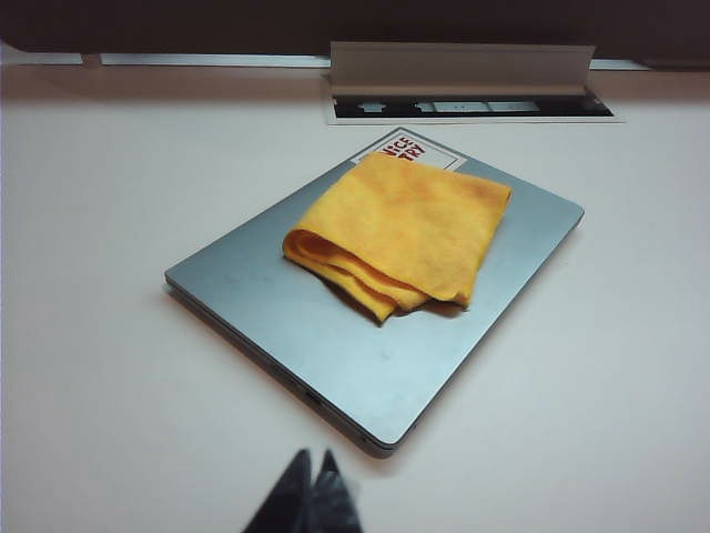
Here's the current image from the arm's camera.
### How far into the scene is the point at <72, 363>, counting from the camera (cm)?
About 35.8 cm from the camera.

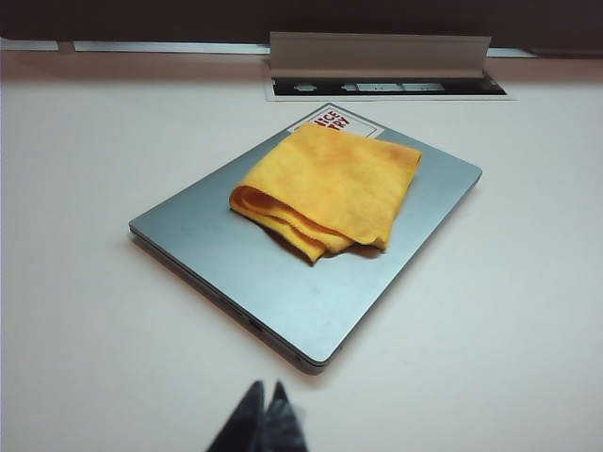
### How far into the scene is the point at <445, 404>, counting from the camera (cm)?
About 31.9 cm from the camera.

